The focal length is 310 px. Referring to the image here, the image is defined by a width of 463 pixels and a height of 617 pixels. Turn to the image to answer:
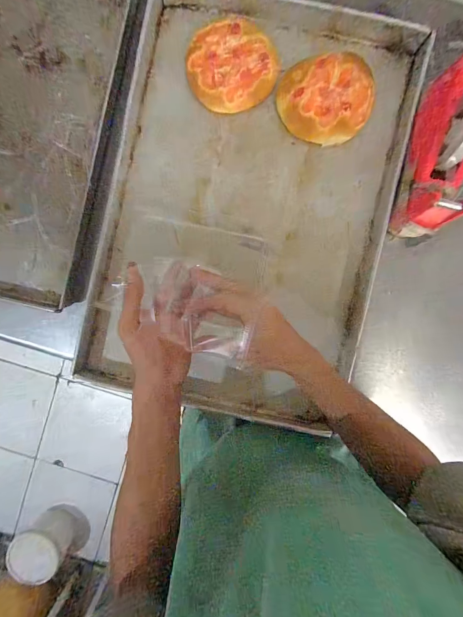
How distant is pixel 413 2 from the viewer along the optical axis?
18.31 inches

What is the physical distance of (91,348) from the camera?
47.5 cm

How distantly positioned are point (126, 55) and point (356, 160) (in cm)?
37.7

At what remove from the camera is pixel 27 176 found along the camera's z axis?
18.59 inches

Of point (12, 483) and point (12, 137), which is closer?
point (12, 137)

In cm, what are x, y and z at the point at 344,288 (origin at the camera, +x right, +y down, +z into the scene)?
(17.5, -3.1, 48.1)

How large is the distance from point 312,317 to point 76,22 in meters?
0.607

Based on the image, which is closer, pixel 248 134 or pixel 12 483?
pixel 248 134

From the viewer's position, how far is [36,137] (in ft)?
1.535

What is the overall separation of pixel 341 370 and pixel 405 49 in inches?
18.82

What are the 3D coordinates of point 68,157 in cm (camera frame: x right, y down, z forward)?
(-25.1, -23.2, 46.6)

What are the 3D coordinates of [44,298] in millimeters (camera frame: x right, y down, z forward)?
(-289, -15, 468)

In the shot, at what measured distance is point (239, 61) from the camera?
17.53 inches

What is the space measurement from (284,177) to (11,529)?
6.786ft

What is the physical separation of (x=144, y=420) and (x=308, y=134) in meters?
0.453

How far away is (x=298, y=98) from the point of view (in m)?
0.446

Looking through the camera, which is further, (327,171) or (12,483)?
(12,483)

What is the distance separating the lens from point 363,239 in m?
0.479

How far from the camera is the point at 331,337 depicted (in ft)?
1.589

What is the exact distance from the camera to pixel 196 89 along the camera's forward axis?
1.492ft
